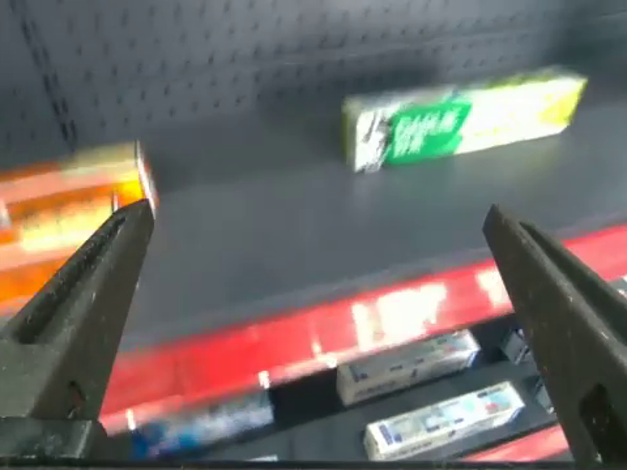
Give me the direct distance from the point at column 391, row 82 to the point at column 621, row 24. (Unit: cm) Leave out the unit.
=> 36.1
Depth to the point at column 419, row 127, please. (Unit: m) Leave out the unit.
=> 0.393
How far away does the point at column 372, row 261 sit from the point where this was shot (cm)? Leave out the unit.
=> 31.4
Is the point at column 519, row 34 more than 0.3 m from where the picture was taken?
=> Yes.
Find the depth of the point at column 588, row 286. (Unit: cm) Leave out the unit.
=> 9.6
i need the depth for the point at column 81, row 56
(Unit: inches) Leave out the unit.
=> 15.8
